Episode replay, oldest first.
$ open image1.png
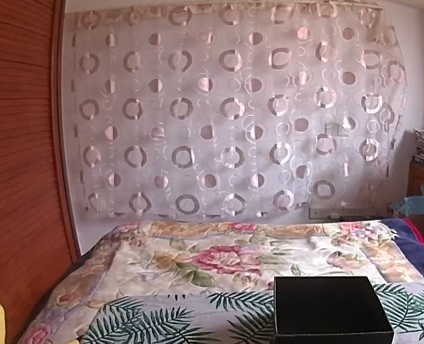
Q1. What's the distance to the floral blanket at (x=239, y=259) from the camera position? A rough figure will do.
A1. roughly 1.2 metres

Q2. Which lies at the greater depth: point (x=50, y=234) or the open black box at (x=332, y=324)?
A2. point (x=50, y=234)

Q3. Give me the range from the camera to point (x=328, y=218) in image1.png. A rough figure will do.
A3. roughly 2.2 metres

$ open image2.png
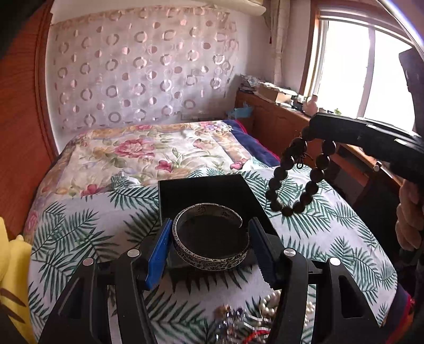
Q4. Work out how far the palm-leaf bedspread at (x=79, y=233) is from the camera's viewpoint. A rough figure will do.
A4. roughly 0.2 metres

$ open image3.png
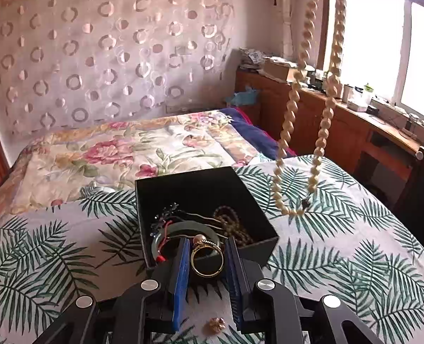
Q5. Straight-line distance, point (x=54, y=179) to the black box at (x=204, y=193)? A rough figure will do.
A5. roughly 0.8 metres

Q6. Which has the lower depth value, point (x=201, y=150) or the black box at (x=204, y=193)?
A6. the black box at (x=204, y=193)

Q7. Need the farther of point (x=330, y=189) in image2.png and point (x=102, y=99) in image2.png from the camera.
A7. point (x=102, y=99) in image2.png

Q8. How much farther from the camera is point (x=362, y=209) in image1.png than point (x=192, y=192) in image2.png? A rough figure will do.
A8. 1.9 metres

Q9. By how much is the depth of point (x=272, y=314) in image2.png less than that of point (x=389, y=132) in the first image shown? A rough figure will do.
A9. 2.0 metres

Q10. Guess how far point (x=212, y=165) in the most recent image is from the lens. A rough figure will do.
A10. roughly 0.9 metres

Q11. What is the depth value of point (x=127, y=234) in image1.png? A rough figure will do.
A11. roughly 1.4 metres

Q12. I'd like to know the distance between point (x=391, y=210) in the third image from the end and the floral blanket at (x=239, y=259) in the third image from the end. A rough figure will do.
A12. roughly 1.4 metres

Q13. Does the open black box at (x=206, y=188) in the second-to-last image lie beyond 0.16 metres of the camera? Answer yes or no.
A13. yes

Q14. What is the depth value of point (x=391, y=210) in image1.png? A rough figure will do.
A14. roughly 2.0 metres

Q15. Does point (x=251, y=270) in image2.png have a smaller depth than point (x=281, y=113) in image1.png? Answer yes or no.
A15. yes

